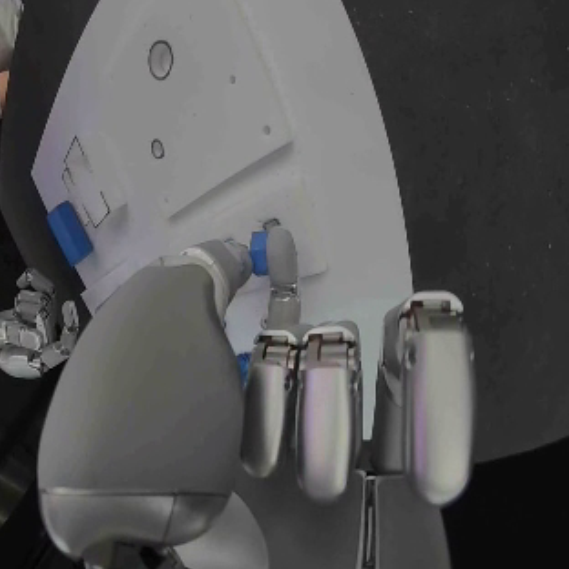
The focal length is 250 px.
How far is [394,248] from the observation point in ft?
0.471

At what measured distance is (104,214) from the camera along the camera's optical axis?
6.82 inches

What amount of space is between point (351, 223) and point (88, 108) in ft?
0.763

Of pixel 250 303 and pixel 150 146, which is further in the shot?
pixel 250 303

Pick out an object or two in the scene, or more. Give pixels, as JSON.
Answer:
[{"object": "small blue peg", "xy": [259, 248]}]

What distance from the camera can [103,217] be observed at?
176mm

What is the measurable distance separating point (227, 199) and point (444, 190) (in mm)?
136

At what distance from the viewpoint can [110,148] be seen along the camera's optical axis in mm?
167

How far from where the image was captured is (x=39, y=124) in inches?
7.11

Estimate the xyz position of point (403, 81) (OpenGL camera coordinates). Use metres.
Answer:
(0.067, 0.085, -0.110)

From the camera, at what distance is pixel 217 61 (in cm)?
11.6

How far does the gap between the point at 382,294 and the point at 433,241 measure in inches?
1.66

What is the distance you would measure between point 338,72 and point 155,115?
4.63 inches

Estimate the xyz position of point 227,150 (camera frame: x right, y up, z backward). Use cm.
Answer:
(-3.2, 6.5, -13.8)

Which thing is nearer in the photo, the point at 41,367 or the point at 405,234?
the point at 405,234

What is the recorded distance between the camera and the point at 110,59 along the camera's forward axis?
0.425 ft

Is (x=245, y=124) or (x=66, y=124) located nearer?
(x=245, y=124)

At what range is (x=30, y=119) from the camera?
7.12 inches
